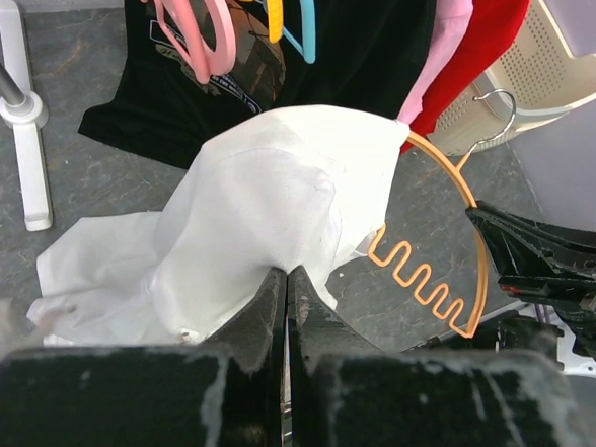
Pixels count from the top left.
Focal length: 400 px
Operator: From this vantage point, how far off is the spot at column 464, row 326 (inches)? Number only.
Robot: 27.4
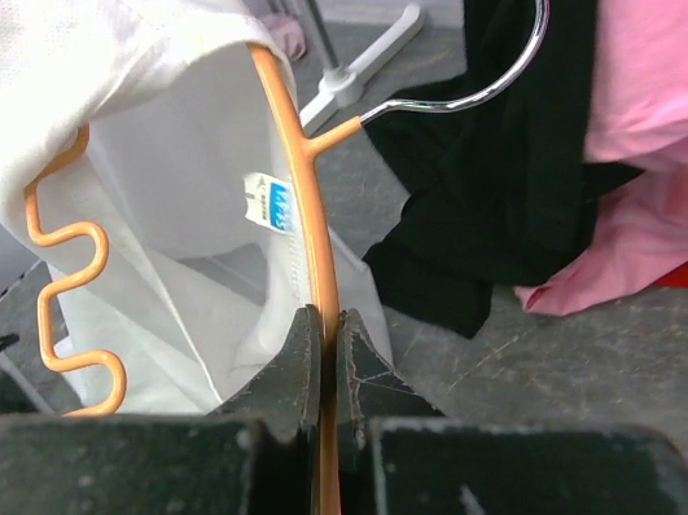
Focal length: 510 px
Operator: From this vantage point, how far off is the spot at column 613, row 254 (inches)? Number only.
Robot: 15.1
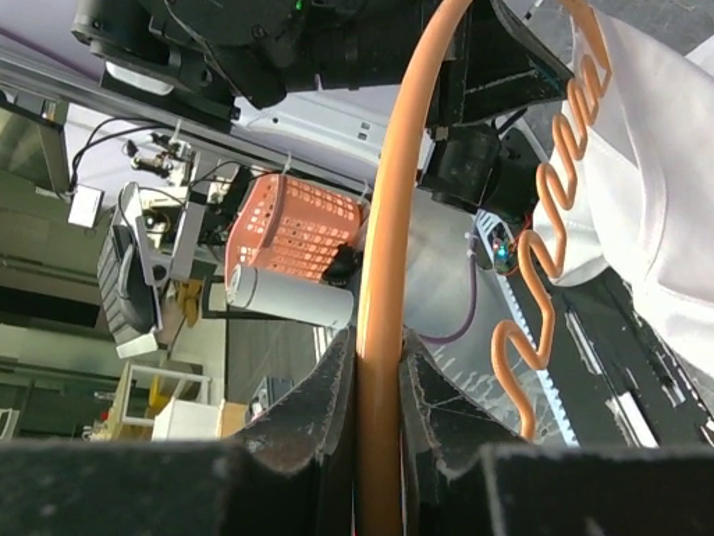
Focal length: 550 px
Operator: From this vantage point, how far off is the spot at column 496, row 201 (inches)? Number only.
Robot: 22.7
